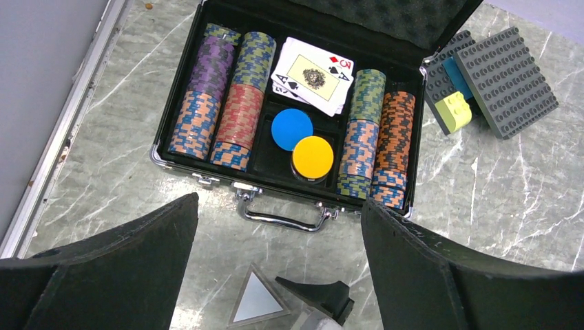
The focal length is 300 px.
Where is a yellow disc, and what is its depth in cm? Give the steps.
Pixel: (313, 157)
Edge pixels: (297, 172), (328, 142)
Apparent size = √((328 − 297)² + (172 − 142)²) = 43 px
True size ≈ 5.1 cm
Depth = focal length × true size ÷ apparent size = 300 × 5.1 ÷ 43 = 35.6 cm
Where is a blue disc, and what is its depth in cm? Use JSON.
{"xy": [292, 128], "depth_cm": 34.9}
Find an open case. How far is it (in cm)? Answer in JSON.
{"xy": [386, 16], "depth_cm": 36.0}
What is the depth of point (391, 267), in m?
0.104
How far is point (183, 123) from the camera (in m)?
0.300
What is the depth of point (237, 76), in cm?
32.5
